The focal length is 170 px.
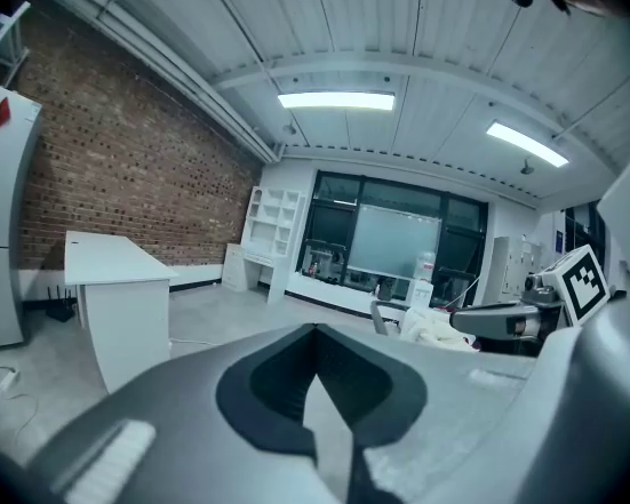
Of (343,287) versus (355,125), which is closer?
(355,125)

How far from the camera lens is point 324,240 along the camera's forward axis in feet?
11.140

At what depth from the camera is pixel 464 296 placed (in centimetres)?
269.4

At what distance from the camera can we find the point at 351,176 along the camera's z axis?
3.223 metres

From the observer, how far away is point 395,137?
2.111m

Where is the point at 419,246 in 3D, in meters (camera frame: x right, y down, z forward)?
(1.930, -0.085, 2.920)

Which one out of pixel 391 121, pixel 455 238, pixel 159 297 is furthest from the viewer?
pixel 455 238

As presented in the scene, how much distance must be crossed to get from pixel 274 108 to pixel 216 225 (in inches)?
79.70

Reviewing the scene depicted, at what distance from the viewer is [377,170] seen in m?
2.817

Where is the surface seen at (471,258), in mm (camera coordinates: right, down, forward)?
(3040, 183, 2683)

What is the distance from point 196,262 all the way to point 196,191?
1.048 metres

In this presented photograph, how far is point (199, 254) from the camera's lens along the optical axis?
2.326 metres

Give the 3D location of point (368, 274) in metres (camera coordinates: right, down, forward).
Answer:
(1.012, 0.439, 3.170)

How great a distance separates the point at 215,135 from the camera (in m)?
1.960

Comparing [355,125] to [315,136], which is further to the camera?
[315,136]

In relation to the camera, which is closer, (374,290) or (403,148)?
(403,148)

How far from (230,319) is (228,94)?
9.724 feet

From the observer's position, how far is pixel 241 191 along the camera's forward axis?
288.5 centimetres

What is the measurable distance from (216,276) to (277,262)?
1.179 metres

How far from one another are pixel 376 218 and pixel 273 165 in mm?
2342

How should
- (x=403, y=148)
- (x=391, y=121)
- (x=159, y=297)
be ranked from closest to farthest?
(x=159, y=297)
(x=391, y=121)
(x=403, y=148)

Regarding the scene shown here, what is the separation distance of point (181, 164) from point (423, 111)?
3.014m

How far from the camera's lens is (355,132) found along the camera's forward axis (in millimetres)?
2228
